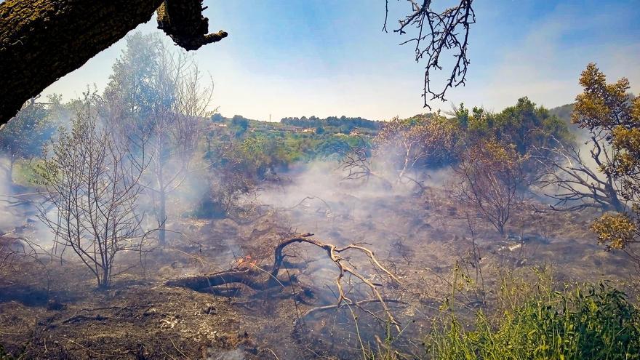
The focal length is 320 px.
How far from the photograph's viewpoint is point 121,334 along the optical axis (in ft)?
16.2

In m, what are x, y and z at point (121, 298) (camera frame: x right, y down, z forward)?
(-3.91, 2.33, 6.20)

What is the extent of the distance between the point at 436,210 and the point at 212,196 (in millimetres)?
9445

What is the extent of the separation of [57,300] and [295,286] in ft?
14.9

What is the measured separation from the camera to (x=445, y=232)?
36.3 feet

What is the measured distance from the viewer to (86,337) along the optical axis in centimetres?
476

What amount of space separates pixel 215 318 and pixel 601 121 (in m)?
10.6

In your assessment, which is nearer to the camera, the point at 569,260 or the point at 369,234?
the point at 569,260

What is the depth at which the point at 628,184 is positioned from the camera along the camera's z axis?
22.8 ft

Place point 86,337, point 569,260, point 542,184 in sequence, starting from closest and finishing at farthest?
point 86,337 → point 569,260 → point 542,184

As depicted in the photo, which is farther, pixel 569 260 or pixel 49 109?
pixel 49 109

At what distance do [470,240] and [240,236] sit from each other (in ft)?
25.4

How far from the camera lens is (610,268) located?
7664 millimetres

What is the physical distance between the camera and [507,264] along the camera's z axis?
327 inches

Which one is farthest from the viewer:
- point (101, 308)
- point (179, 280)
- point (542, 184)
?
point (542, 184)

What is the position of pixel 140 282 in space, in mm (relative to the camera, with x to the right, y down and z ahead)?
(-4050, 2307, 7090)

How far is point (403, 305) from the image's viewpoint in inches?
253

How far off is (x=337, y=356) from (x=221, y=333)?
201 cm

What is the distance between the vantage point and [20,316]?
5.27m

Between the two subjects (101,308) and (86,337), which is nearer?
(86,337)

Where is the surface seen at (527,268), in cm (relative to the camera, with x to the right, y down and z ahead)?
(516, 220, 783)

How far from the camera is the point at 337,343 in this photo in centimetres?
513

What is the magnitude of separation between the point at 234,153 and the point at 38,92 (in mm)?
15433
